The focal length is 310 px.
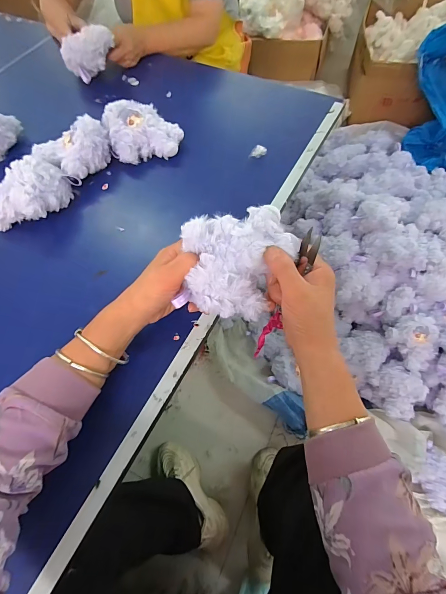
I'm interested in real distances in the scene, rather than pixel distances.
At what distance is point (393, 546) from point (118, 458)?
0.909 feet

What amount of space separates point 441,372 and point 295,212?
623 mm

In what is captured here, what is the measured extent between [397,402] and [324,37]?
4.466 ft

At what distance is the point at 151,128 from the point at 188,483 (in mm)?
759

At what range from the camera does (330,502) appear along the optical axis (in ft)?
0.951

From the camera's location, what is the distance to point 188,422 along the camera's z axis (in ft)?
2.843

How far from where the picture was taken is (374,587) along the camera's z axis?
253mm

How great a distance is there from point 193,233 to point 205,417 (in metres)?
0.688

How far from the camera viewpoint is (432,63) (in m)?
1.003

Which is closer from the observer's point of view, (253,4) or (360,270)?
(360,270)

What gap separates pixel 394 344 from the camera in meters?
0.746

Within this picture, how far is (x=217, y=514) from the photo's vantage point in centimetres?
71.0

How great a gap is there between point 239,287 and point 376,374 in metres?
0.593

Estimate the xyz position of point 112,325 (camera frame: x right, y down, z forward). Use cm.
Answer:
(-12.2, 3.1, 33.8)

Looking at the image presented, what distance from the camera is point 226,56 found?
0.861 metres

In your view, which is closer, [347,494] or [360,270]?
[347,494]

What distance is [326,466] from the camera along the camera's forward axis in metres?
0.310

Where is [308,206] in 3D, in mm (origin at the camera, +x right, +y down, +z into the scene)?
(274, -288, 977)

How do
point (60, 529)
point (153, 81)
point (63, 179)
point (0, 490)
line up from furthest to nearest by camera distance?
point (153, 81) > point (63, 179) > point (60, 529) > point (0, 490)

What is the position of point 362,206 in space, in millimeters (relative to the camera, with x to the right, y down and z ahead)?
(381, -246, 835)

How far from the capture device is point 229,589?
682 mm

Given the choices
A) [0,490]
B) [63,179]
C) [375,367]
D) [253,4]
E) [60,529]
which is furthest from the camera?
[253,4]
